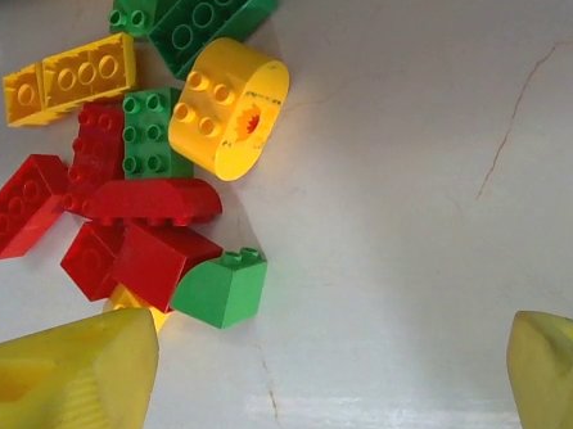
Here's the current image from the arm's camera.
### Someone behind the camera is looking at the red block @ 27,206. Which way should they turn their head to see the small green brick @ 219,292, left or right?
right

### If the camera image were flipped horizontally, on which side of the small green brick @ 219,292 would the red block @ 27,206 appear, right or left?
right

### If the photo is trimmed a little at a time from the bottom, which of the red block @ 27,206 or the small green brick @ 219,292 gets cut off first?
the small green brick

